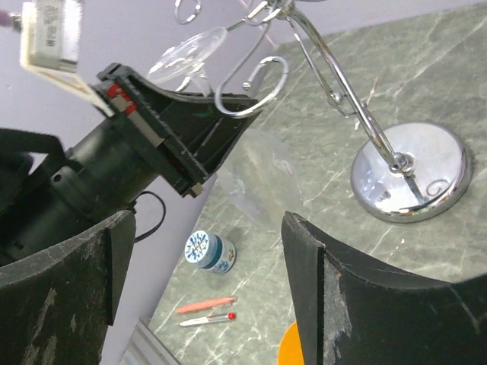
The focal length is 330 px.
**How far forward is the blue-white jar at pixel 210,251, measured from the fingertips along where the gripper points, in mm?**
187 mm

